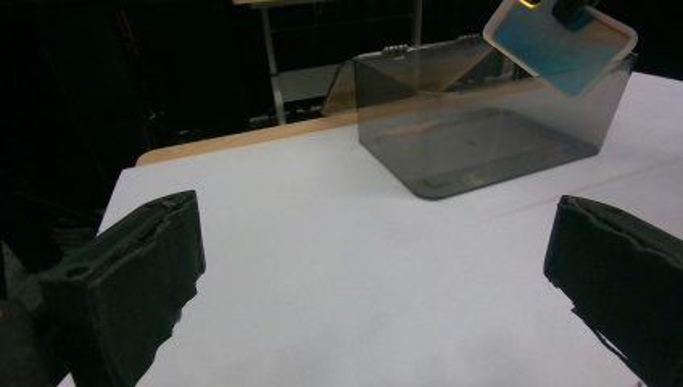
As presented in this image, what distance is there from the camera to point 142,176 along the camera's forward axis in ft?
1.306

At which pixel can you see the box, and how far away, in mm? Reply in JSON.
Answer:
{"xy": [485, 153], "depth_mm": 308}

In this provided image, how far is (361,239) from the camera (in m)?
0.281

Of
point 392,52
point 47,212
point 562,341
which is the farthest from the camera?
point 47,212

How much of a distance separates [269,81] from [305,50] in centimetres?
25.4

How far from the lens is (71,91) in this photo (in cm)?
130.2

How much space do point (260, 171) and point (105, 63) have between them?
4.161ft

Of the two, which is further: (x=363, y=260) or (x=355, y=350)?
(x=363, y=260)

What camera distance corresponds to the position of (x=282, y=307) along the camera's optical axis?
0.230 m

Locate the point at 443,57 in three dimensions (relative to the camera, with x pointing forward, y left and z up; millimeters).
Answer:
(437, -128, 171)

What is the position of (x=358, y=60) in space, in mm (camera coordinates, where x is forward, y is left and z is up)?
(387, -19, 148)

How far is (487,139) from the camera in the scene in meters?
0.300

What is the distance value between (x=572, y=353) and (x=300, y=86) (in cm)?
179.6

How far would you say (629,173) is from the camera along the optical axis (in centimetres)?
33.6

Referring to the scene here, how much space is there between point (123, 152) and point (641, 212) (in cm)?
162.4

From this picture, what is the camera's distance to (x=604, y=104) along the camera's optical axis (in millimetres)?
331

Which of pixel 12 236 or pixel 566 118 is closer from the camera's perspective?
pixel 566 118

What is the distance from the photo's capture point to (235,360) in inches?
7.88
